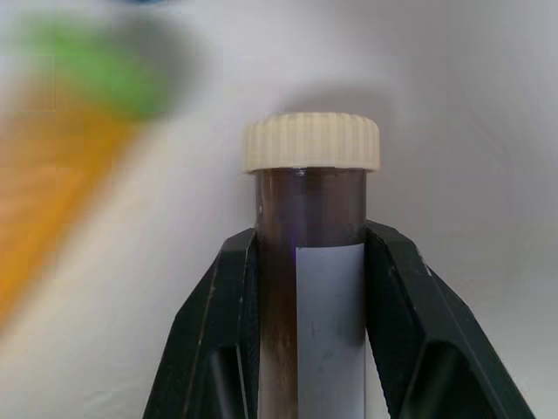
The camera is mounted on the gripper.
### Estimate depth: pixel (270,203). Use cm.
8.1

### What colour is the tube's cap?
The cap is cream.

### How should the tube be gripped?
Gently, keeping the cap on

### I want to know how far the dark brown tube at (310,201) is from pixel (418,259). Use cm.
2.6

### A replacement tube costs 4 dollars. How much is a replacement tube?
4 dollars

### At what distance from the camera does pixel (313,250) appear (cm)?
7.6

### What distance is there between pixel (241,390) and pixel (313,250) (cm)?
3.1

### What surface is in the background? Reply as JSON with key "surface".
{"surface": "plain whitish surface"}

